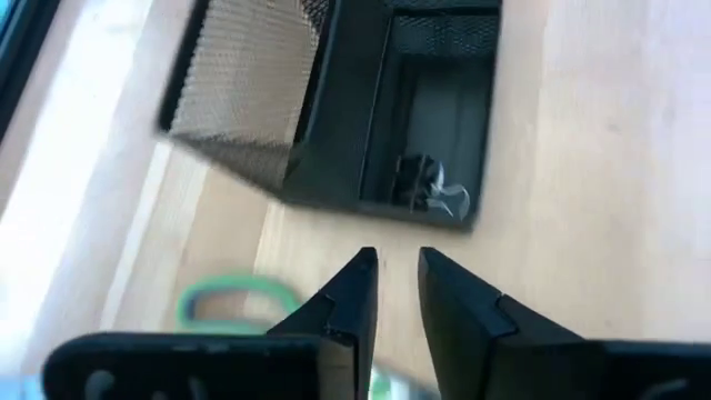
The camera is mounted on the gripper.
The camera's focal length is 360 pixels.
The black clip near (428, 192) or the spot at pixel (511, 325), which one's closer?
spot at pixel (511, 325)

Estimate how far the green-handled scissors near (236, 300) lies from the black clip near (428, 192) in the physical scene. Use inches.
4.8

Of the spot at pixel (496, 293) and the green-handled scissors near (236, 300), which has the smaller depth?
spot at pixel (496, 293)

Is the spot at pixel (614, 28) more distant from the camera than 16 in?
no

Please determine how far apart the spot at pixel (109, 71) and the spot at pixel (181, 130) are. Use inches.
8.4

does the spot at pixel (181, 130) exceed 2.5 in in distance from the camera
yes

